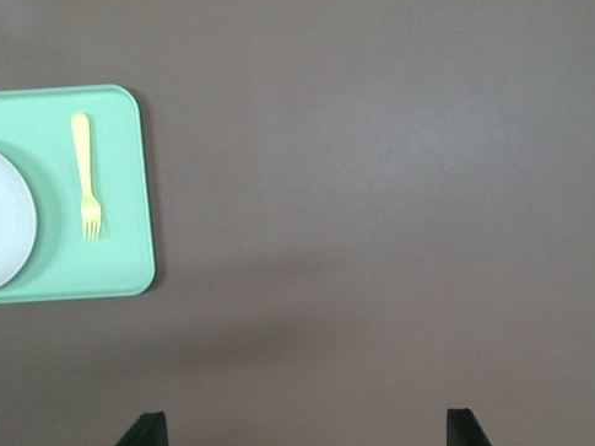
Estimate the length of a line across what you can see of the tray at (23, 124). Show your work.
Real size: about 26.7 cm
Edges: (36, 90), (50, 299)
Apparent size = sqrt((50 - 36)^2 + (299 - 90)^2) = 209 px
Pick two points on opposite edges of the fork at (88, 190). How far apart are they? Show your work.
Real size: about 16.0 cm
Edges: (80, 113), (94, 239)
Apparent size = sqrt((94 - 80)^2 + (239 - 113)^2) = 127 px
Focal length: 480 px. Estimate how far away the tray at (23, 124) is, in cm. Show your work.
Depth = focal length * real size / apparent size = 480 * 26.7 / 209 = 61.3 cm
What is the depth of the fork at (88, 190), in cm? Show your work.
Depth = focal length * real size / apparent size = 480 * 16.0 / 127 = 60.5 cm
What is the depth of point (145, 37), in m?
0.585
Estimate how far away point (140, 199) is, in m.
0.606
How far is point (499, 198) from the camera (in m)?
0.604
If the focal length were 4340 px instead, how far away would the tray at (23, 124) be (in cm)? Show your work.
Depth = focal length * real size / apparent size = 4340 * 26.7 / 209 = 554.4 cm
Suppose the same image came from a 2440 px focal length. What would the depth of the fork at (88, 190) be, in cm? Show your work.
Depth = focal length * real size / apparent size = 2440 * 16.0 / 127 = 307.4 cm
